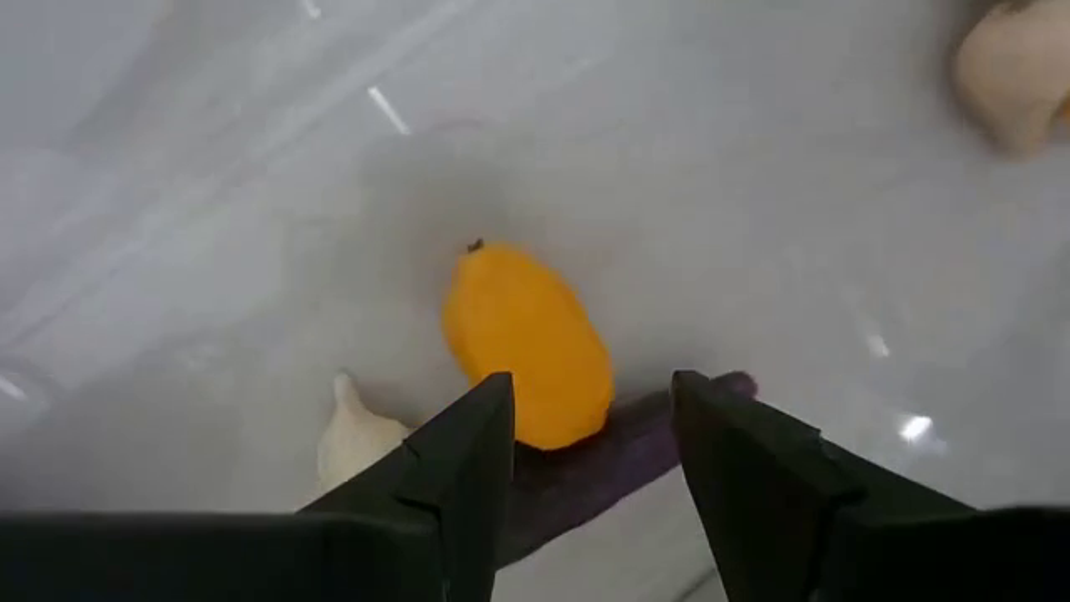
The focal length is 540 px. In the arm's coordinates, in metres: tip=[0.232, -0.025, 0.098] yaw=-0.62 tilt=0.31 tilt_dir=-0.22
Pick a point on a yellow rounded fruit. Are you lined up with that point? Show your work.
Yellow rounded fruit: pixel (519, 328)
Spot straight below the gripper: (514, 322)
Error right in the picture ≈ 0.000 m
Error up in the picture ≈ -0.002 m
Picture right, in the arm's axes = (cos(yaw), sin(yaw)) = (cos(-0.62), sin(-0.62)) = (0.814, -0.581)
Picture up, in the arm's axes = (-sin(yaw), cos(yaw)) = (0.581, 0.814)
Move = error right × picture right + error up × picture up = 0.000 × (0.814, -0.581) + (-0.002) × (0.581, 0.814) = (-0.001, -0.002) m
Target = tip + move = (0.232, -0.025) + (-0.001, -0.002) = (0.231, -0.027) m
Length of the move = √((-0.001)² + (-0.002)²) = 0.002 m
Lined up (within 0.02 m)? 0.002 < 0.02, so yes
